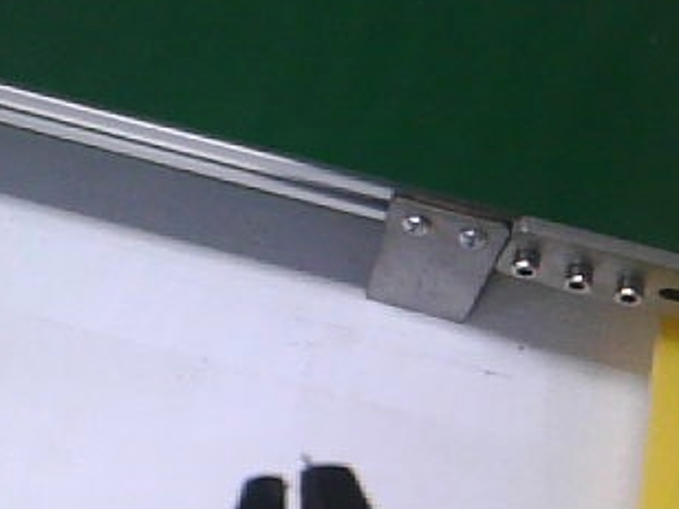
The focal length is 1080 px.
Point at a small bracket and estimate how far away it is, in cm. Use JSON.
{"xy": [439, 252], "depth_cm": 31.3}
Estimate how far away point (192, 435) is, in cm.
33.5
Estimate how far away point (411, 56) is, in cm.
31.2
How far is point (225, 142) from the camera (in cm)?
29.9
